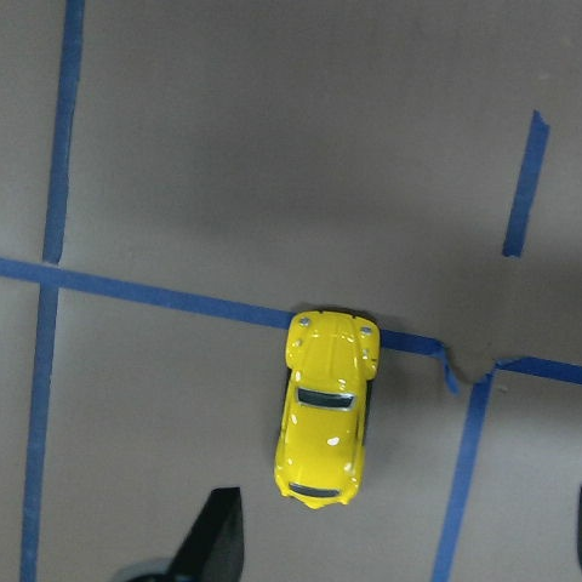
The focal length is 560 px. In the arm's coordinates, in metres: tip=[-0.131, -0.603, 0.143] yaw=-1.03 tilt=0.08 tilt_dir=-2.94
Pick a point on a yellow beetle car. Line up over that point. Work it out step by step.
Yellow beetle car: pixel (326, 406)
Going straight down, the gripper lands at: (399, 349)
Offset right in the picture ≈ -0.037 m
Offset up in the picture ≈ -0.020 m
Picture right, in the arm's axes = (cos(yaw), sin(yaw)) = (cos(-1.03), sin(-1.03)) = (0.515, -0.857)
Picture up, in the arm's axes = (-sin(yaw), cos(yaw)) = (0.857, 0.515)
Move = offset right · picture right + offset up · picture up = -0.037 · (0.515, -0.857) + (-0.020) · (0.857, 0.515) = (-0.036, 0.021) m
New position = tip + move = (-0.131, -0.603) + (-0.036, 0.021) = (-0.167, -0.582) m
Length of the move = √((-0.036)² + 0.021²) = 0.042 m
Lined up before the move (within 0.02 m)? 0.042 ≥ 0.02, so no
